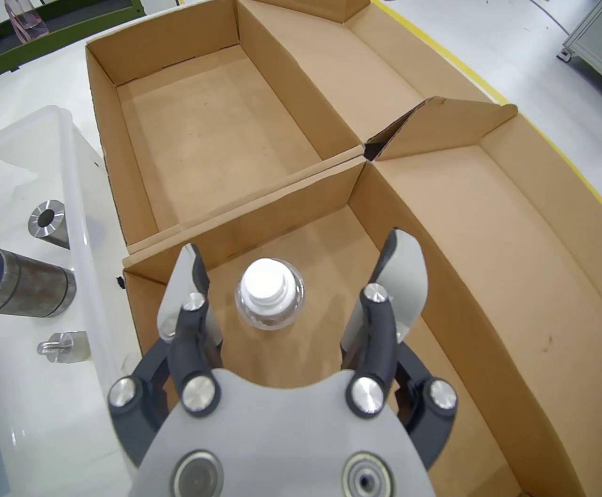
depth of the spot at pixel column 143, row 300
No need to be exact.
16 cm
How far is the spot at pixel column 469, row 252 from me, looking through this camera? No need to be exact.
17 cm
Assess if the spot at pixel column 400, row 31 is at a larger distance from the camera than the spot at pixel column 72, row 384.
yep
Estimate depth: the spot at pixel column 108, row 247. No need to be exact.
15 cm
Which is nearest the camera out of the spot at pixel column 514, row 404 and the spot at pixel column 266, row 91?
the spot at pixel column 514, row 404
Checking: how far is the spot at pixel column 266, row 91 from the spot at pixel column 72, row 384? No need to be exact.
39 cm
